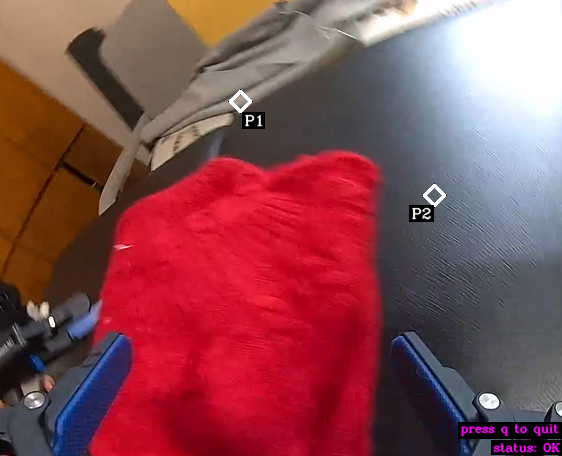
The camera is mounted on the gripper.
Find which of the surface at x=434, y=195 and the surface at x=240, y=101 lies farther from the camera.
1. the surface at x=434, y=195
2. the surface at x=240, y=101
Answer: 2
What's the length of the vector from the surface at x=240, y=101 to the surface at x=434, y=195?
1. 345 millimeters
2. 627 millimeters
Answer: 2
